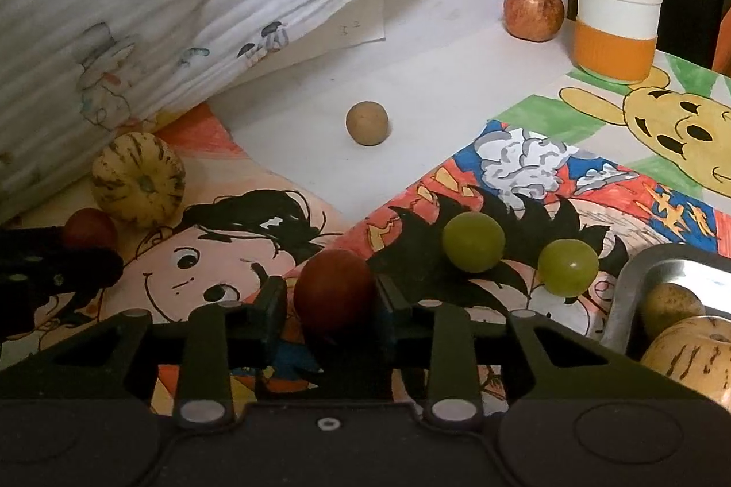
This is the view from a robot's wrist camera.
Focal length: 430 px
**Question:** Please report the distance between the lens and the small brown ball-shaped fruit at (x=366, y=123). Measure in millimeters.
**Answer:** About 254 millimeters

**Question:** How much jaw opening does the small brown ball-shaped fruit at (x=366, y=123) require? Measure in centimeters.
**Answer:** About 2.6 centimeters

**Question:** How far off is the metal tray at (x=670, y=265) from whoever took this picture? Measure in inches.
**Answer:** About 5.5 inches

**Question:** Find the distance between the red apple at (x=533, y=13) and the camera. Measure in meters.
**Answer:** About 0.362 meters

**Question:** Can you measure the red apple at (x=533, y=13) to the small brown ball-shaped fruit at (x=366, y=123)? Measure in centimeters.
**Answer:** About 24.5 centimeters

